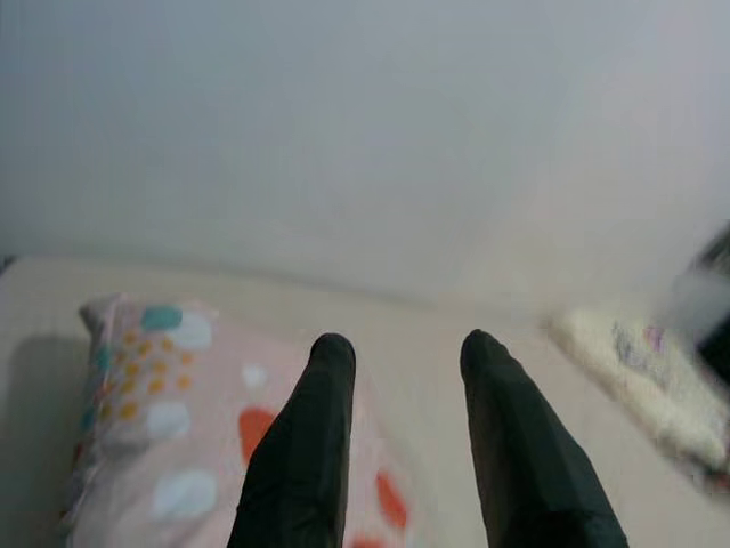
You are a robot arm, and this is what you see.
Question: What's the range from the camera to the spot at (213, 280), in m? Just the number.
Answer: 0.805

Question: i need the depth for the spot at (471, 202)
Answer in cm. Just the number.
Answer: 91.9

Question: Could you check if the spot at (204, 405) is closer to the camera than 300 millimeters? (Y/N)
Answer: N

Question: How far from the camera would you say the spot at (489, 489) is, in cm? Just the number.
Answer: 7.7

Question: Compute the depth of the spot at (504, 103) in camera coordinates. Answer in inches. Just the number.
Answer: 32.2

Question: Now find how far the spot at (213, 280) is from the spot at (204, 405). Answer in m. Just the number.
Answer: 0.417

